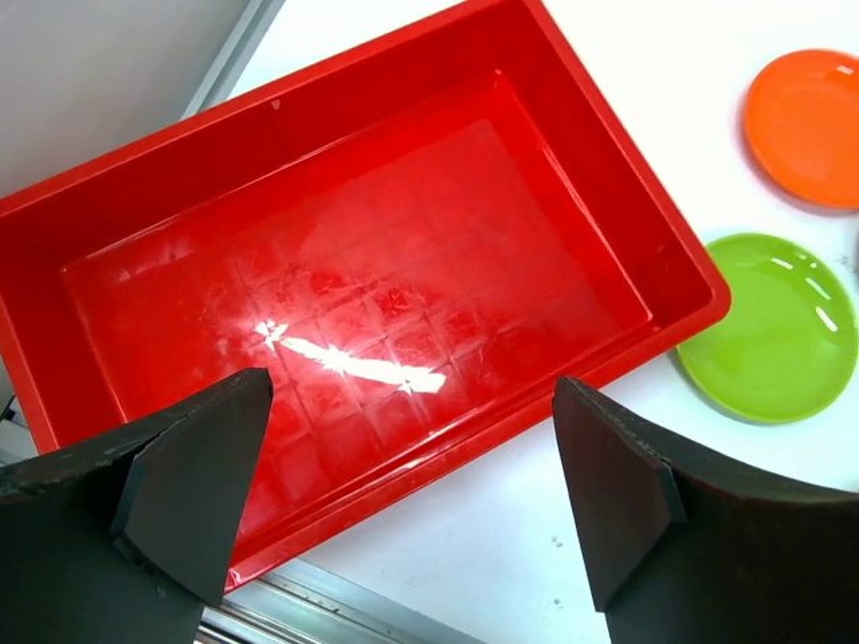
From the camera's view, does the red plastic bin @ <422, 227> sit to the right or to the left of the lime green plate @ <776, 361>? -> left
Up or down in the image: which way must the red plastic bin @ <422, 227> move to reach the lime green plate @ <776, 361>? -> down
